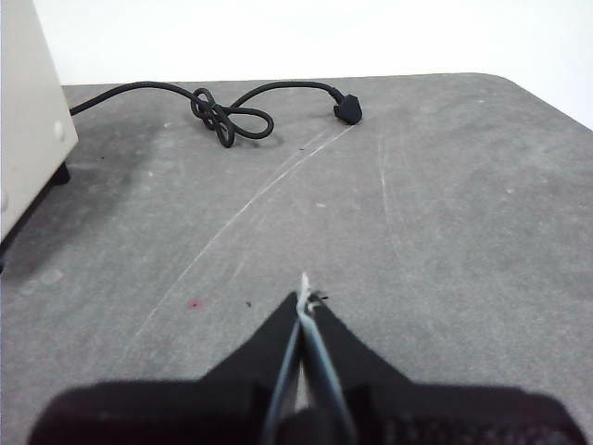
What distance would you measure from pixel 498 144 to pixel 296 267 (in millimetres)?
321

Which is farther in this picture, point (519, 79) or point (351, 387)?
point (519, 79)

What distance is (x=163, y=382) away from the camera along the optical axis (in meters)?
0.057

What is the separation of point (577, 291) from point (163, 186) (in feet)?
1.185

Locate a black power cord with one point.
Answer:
(218, 111)

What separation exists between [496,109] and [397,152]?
0.210 m

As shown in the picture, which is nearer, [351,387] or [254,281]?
[351,387]

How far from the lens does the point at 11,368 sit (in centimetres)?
24.1

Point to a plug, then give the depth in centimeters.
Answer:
[348,108], 53.6 centimeters

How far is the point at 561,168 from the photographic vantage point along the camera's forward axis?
1.456ft

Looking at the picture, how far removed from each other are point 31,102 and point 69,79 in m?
0.410

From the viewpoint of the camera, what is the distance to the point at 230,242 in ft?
1.115

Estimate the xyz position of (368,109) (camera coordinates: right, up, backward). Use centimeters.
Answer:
(9.2, 15.8, -59.5)

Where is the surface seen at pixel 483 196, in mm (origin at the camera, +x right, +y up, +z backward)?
(171, 24, -399)

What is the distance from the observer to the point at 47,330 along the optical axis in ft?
0.866

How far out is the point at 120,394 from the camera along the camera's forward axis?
0.180ft

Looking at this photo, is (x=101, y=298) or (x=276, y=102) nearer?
(x=101, y=298)

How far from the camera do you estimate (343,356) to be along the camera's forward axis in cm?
8.7

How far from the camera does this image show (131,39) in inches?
26.12
